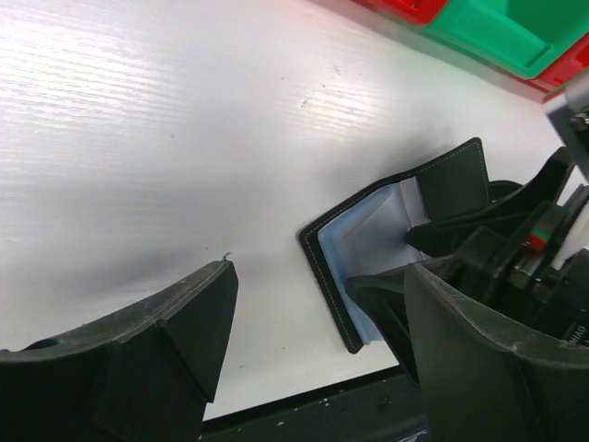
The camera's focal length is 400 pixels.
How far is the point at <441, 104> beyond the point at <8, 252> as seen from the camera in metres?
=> 0.111 m
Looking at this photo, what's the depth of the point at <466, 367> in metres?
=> 0.076 m
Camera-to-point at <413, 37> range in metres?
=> 0.276 m
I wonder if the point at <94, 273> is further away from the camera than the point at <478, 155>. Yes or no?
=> No
